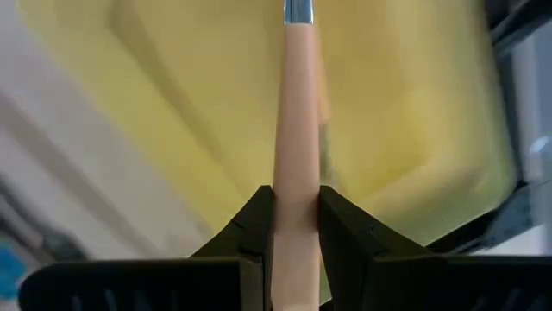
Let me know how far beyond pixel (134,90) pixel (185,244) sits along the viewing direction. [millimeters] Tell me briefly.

Roughly 59 mm farther from the camera.

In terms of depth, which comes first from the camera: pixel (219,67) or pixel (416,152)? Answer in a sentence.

That would be pixel (219,67).

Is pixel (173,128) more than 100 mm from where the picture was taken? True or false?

True

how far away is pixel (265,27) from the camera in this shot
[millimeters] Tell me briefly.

191 mm or so.

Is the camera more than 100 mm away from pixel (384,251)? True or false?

False

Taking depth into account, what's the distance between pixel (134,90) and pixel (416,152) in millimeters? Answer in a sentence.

They're about 235 mm apart.

